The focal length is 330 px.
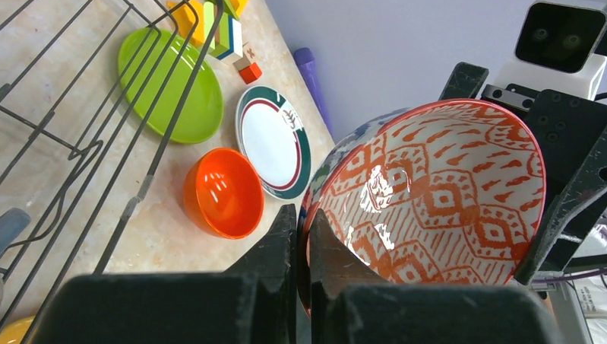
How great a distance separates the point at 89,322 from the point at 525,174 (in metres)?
0.179

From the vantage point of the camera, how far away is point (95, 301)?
1.25 inches

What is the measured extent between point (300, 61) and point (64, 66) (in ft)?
1.655

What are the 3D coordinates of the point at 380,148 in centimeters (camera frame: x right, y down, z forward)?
(3.9, -1.2, 16.3)

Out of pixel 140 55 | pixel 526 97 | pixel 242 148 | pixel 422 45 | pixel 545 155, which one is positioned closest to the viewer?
pixel 545 155

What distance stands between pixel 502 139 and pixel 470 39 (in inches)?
23.47

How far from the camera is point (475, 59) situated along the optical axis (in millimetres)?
658

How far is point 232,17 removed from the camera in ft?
1.707

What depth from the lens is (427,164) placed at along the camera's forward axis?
17.2 cm

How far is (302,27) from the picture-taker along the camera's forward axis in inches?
29.43

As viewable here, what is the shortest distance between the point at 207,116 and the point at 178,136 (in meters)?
0.068

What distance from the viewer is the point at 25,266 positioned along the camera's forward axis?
0.862ft

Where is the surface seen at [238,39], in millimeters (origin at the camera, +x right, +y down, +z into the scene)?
(-103, -210, 519)

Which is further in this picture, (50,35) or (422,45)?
(422,45)

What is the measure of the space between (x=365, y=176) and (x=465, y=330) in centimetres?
13.6

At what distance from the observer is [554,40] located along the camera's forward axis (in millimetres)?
206

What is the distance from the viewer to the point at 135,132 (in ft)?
1.216

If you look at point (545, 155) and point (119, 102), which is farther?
point (119, 102)

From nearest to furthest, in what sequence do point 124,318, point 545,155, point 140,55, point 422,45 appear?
point 124,318 → point 545,155 → point 140,55 → point 422,45

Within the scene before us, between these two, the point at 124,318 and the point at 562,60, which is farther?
the point at 562,60

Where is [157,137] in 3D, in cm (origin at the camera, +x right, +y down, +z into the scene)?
(-17.5, -4.2, 39.4)

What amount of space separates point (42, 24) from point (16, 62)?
5.2cm

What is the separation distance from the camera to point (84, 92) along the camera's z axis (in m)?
0.334
